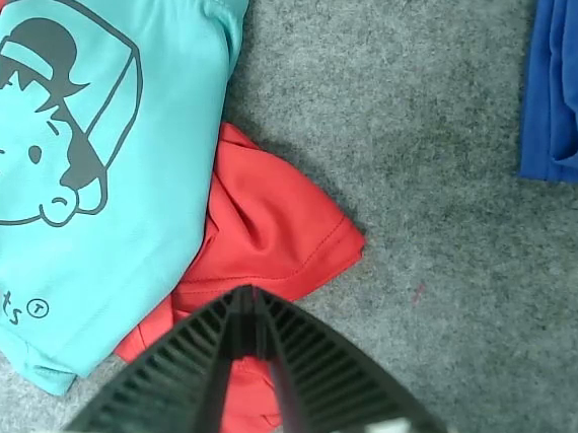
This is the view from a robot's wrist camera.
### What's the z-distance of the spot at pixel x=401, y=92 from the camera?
About 267 mm.

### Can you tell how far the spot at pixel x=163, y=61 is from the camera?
247 mm, roughly.

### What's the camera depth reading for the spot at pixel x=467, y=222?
Roughly 260 mm from the viewpoint.

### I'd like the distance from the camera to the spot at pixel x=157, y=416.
I'd estimate 82 mm.

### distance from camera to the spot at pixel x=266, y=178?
Depth: 239 mm.

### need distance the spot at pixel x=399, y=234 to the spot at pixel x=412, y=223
Around 10 mm.

